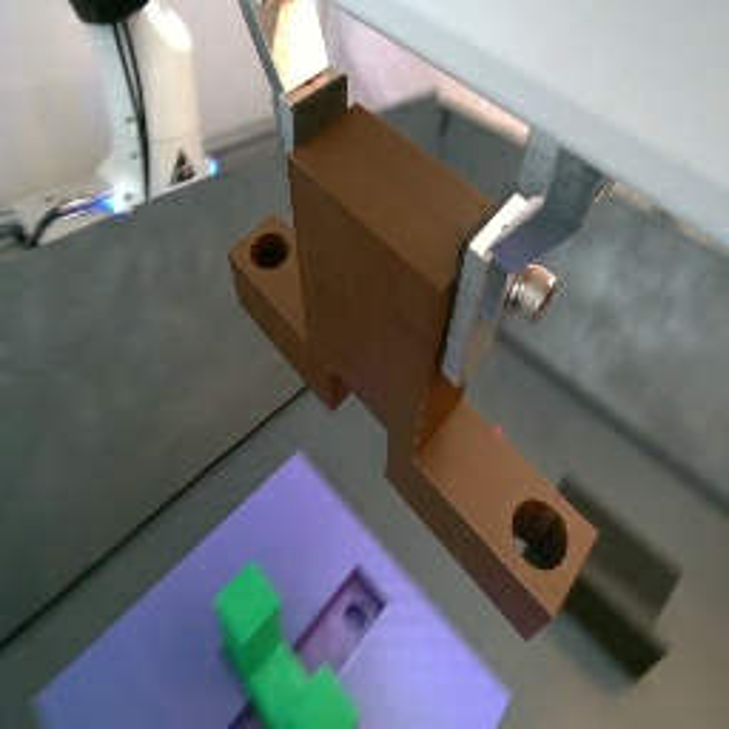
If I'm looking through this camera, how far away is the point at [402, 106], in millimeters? Its depth is about 667 millimeters.
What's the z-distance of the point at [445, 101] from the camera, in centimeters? It's about 72.3 centimeters away.
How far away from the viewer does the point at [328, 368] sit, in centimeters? Somewhere near 19.8 centimeters.
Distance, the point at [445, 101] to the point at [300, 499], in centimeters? Roughly 56.3 centimeters in a straight line.
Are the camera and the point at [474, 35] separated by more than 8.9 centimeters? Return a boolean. False
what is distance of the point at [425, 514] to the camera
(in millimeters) 189 millimeters from the camera.
